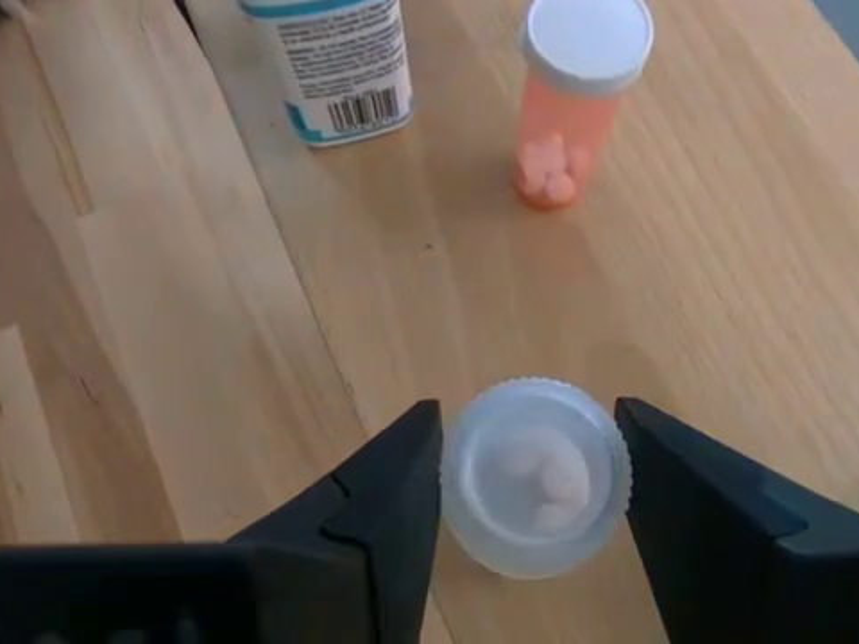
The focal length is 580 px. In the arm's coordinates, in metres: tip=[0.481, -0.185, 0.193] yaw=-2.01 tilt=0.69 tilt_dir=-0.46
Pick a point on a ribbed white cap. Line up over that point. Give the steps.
Ribbed white cap: at (587, 36)
Where the gripper would land: (538, 421)
Gap right in the image: about 0.010 m
Gap up in the image: about 0.075 m
Image right, in the arm's axes = (cos(yaw), sin(yaw)) = (cos(-2.01), sin(-2.01)) = (-0.425, -0.905)
Image up, in the arm's axes = (-sin(yaw), cos(yaw)) = (0.905, -0.425)
Move = gap right * image right + gap up * image up = 0.010 * (-0.425, -0.905) + 0.075 * (0.905, -0.425) = (0.064, -0.041) m
Target = tip + move = (0.481, -0.185) + (0.064, -0.041) = (0.545, -0.226) m
Distance to move = sqrt(0.064^2 + (-0.041)^2) = 0.076 m
Lined up before moving (within 0.02 m)? 0.076 >= 0.02, so no
